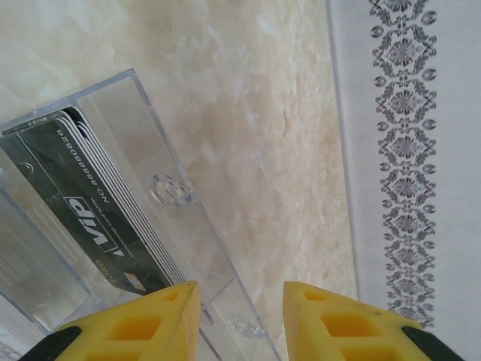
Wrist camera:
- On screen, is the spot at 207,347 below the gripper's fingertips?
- Yes
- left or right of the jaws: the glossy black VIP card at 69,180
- Left
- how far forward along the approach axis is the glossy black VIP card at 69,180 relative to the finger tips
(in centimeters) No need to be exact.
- 2 centimetres
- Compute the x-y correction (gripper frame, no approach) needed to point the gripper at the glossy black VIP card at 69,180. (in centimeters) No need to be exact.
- 6 centimetres left / 3 centimetres up
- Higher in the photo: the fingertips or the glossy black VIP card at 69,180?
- The glossy black VIP card at 69,180
